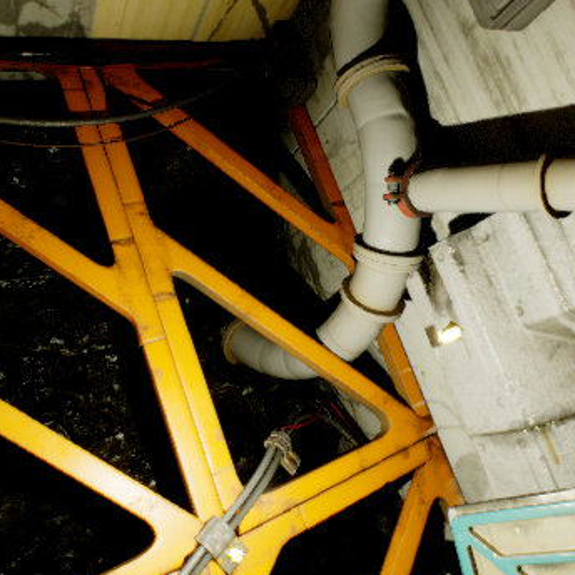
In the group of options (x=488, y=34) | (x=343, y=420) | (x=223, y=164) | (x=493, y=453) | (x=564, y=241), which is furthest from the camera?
(x=343, y=420)

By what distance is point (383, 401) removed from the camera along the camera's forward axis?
17.3ft

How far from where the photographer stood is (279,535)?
4.44 m

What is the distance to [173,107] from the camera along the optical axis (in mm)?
5236

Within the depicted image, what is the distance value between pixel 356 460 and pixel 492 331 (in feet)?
5.85

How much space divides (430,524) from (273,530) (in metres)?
2.32

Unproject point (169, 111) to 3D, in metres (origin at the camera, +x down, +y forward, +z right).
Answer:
(-1.75, 5.30, -1.16)

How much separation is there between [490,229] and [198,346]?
386cm

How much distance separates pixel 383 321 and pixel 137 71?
11.6 feet

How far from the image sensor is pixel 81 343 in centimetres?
582

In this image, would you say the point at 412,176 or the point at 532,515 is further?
the point at 412,176

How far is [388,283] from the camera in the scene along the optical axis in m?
4.64

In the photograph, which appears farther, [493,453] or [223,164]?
[223,164]

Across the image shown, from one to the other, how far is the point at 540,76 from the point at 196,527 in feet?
13.8

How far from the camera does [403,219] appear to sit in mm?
4402

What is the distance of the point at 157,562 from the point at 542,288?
343 cm

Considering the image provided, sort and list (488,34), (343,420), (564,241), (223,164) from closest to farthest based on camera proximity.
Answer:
(564,241)
(488,34)
(223,164)
(343,420)

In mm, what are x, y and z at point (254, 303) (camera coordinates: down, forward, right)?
(144, 5016, -302)

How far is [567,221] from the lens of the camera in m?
3.50

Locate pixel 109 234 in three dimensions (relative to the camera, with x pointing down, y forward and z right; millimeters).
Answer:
(-457, 4631, -1527)

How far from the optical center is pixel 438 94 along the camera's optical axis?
4504 millimetres

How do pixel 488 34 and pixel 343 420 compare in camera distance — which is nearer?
pixel 488 34

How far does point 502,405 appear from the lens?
4142 mm
